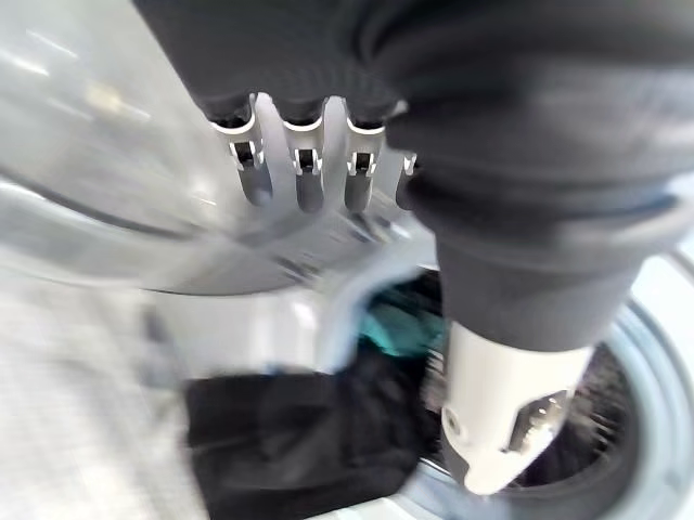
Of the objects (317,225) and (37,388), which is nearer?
(317,225)

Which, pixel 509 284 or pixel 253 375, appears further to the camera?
pixel 253 375

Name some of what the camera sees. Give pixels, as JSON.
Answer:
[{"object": "washer drum", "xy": [606, 432]}]

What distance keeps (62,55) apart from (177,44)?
22.0 centimetres

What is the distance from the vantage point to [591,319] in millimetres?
69

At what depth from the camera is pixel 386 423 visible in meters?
0.447

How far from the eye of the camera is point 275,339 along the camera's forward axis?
44.4 centimetres

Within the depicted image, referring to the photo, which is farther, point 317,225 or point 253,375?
point 253,375

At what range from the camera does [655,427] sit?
0.900 ft

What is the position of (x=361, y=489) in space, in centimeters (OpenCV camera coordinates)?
(1.0, 27.2, 43.7)

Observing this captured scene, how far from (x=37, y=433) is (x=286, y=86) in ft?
1.783

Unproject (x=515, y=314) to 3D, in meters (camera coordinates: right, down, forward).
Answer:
(0.034, 0.008, 0.071)

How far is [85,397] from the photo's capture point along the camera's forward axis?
45.7cm

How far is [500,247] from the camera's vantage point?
0.205ft

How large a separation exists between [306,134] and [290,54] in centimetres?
6.8

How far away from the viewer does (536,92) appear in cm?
4.8

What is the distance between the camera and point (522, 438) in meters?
0.091

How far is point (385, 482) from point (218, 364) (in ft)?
0.950
